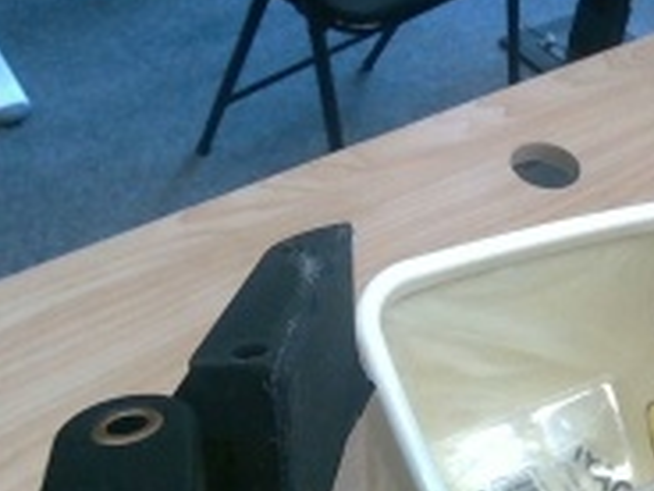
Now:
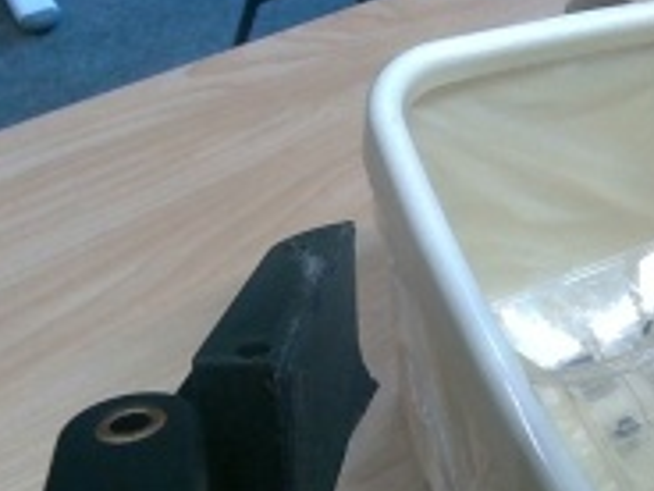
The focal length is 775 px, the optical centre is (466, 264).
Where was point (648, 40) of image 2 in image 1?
[568, 248]
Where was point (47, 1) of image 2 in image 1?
[19, 95]
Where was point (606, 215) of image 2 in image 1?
[540, 369]
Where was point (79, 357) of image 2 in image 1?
hidden
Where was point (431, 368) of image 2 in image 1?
out of view
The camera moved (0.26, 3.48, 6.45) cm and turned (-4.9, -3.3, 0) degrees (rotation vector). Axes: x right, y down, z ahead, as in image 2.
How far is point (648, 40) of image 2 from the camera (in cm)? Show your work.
Match in image 1: (568, 248)
Lens distortion: small
Corrected for the turn = (568, 248) rotated by (4.9, 3.3, 0) degrees = (615, 181)
Shift in y = 181 − 40 = 141 px
Pixels from centre = 181 − 264 = -83 px
Depth = (focal length × move down − pixels from centre × move ahead) ÷ shift = (775 × 3.48 − (-83) × 6.45) ÷ 141 = (2697 − (-535.35)) ÷ 141 = 3232.35 ÷ 141 = 22.9 cm
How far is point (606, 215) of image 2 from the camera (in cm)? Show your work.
Match in image 1: (540, 369)
Lens distortion: small
Corrected for the turn = (540, 369) rotated by (4.9, 3.3, 0) degrees = (585, 303)
Shift in y = 303 − 215 = 88 px
Pixels from centre = 303 − 264 = 39 px
Depth = (focal length × move down − pixels from centre × move ahead) ÷ shift = (775 × 3.48 − 39 × 6.45) ÷ 88 = (2697 − 251.55) ÷ 88 = 2445.45 ÷ 88 = 27.8 cm
